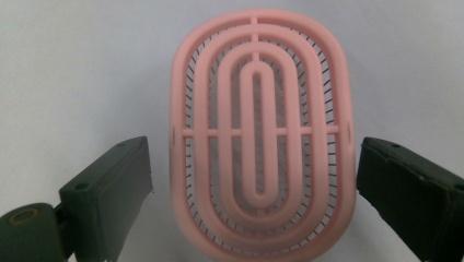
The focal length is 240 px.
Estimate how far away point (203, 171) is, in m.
0.096
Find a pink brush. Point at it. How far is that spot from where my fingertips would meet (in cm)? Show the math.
Where the fingertips would meet: pixel (250, 144), depth ≈ 11.2 cm
Pink brush: pixel (263, 185), depth ≈ 9.9 cm
Forward = object depth - fingertip depth = 9.9 - 11.2 = -1.3 cm
Right of the fingertips ≈ 0.4 cm
Down from the fingertips ≈ 1.6 cm
Straight-line distance = √(forward² + right² + down²) = √((-1.3)² + 0.4² + 1.6²) = 2.1 cm
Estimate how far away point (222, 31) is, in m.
0.109
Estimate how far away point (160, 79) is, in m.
0.135
